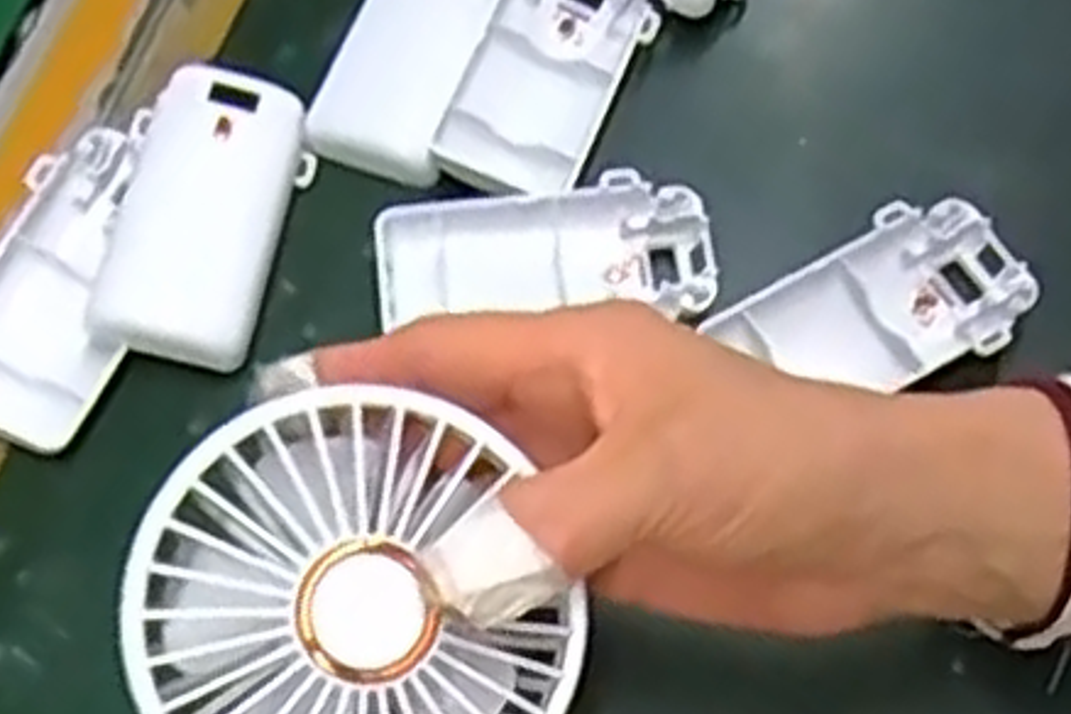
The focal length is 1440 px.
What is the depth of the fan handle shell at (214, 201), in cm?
40.8
